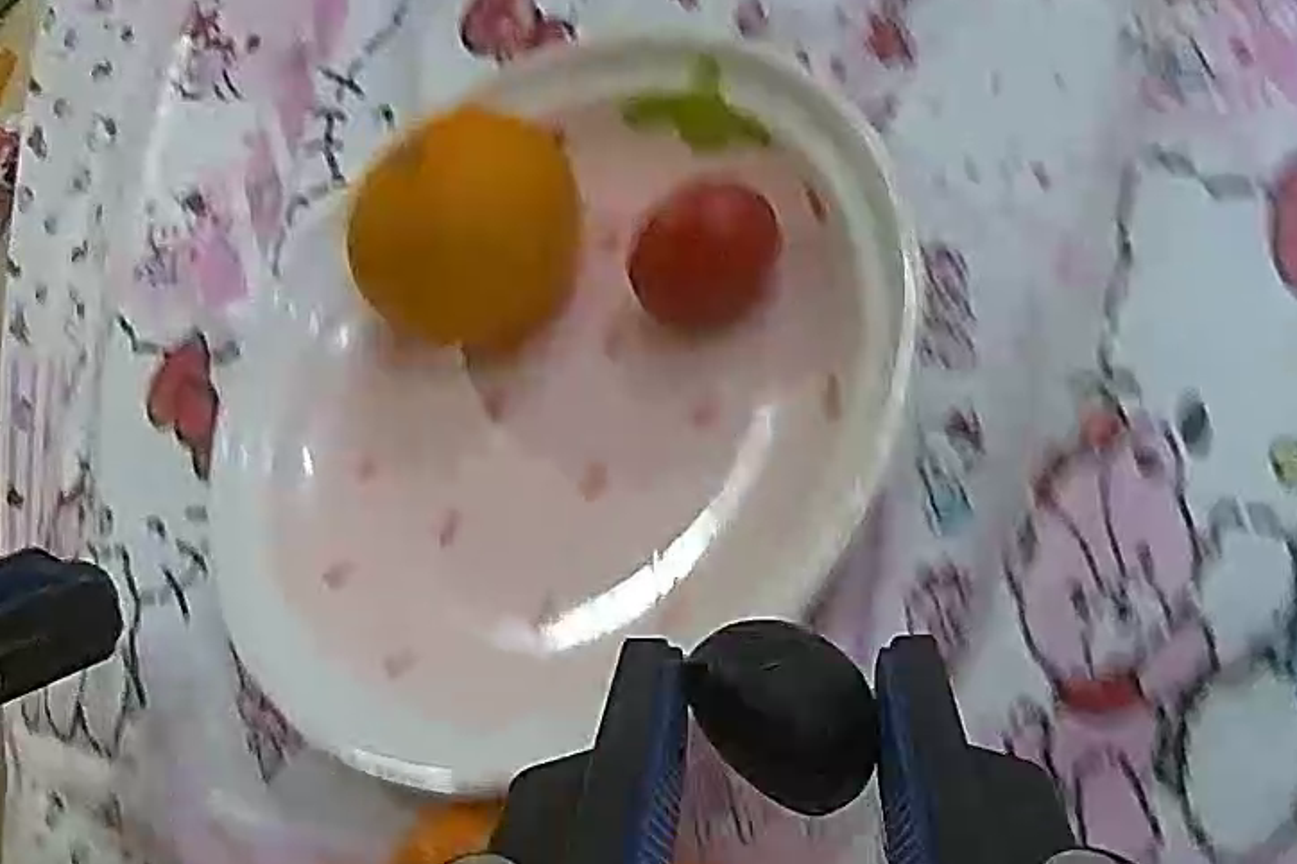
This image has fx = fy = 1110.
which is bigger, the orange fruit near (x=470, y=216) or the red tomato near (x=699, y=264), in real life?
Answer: the orange fruit
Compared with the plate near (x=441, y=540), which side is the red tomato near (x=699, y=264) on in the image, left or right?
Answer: right
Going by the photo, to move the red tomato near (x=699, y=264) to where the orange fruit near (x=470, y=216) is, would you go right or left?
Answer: left
